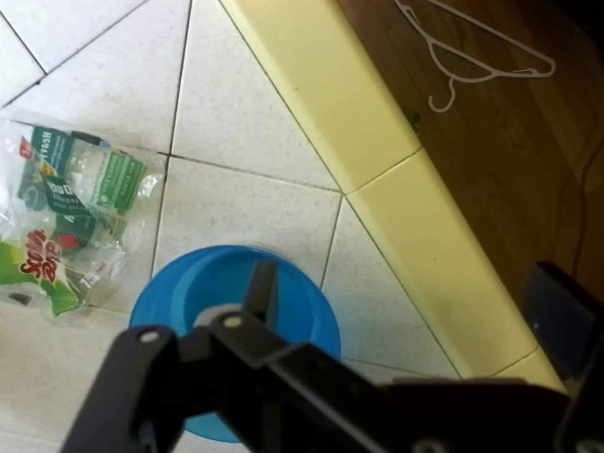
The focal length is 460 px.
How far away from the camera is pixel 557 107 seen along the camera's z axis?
1.104 metres

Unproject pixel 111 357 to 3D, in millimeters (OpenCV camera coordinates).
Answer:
(-42, 29, 102)

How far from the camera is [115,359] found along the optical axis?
101 mm

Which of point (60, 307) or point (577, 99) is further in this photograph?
point (577, 99)

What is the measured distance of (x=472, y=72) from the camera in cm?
109.8

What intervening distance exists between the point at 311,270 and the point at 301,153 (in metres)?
0.075

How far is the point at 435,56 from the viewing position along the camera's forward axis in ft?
3.593

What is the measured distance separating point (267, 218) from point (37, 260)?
13.6 centimetres

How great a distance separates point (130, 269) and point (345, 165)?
15.3 centimetres

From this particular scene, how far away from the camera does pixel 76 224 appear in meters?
0.275

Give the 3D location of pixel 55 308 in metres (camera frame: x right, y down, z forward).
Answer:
(-0.150, 0.050, 0.286)

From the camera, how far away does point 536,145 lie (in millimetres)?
1127

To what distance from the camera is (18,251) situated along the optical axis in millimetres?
270

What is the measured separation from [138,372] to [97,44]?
238 mm

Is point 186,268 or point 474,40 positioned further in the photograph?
point 474,40

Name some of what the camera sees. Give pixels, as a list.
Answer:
- crumpled clear wrapper (66,202)

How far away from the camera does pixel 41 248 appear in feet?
0.895
